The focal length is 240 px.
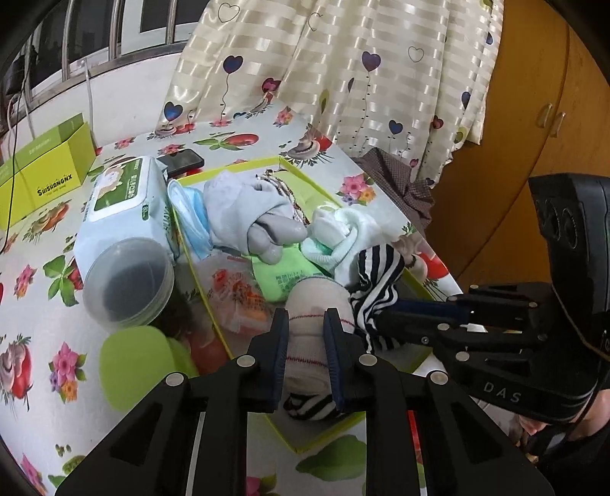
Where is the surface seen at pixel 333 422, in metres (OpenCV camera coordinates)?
(0.018, 0.101, 0.115)

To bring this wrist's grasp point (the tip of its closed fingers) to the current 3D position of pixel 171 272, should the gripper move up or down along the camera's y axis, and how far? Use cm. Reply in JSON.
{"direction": "up", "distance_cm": 2.4}

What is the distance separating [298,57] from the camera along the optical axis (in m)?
0.389

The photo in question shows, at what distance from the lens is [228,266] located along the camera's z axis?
16.3 centimetres

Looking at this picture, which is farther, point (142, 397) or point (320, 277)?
point (320, 277)

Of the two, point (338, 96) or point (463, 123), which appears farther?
point (463, 123)

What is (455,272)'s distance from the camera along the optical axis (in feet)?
2.822

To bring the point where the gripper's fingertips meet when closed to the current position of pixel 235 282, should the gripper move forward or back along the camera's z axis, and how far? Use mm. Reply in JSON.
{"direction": "forward", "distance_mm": 23}

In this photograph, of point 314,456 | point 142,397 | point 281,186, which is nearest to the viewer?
point 142,397

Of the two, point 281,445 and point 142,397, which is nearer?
point 142,397

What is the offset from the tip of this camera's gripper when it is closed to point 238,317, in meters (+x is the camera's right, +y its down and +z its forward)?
(-0.040, 0.004, 0.010)

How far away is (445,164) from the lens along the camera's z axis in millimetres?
743

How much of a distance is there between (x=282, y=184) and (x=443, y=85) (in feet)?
2.329

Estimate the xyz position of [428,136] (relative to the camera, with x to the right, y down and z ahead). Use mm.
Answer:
(430, -411, 649)

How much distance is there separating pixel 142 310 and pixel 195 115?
0.507 m

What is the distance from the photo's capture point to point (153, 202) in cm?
17.1

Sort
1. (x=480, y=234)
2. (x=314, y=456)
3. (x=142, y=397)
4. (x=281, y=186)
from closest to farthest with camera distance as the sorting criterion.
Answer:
(x=142, y=397) → (x=314, y=456) → (x=281, y=186) → (x=480, y=234)

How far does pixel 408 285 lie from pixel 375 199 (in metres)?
0.141

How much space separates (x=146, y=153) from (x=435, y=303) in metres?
0.506

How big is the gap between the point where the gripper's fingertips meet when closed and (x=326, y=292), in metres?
0.024

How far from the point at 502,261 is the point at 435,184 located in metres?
0.401

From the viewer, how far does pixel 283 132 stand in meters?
0.409

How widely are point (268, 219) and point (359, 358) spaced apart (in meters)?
0.111

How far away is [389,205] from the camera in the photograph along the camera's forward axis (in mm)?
277

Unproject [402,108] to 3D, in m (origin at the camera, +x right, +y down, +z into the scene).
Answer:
(0.302, -0.451, 0.569)

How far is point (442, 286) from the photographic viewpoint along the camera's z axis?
221 millimetres

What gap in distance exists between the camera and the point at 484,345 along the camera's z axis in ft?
0.277
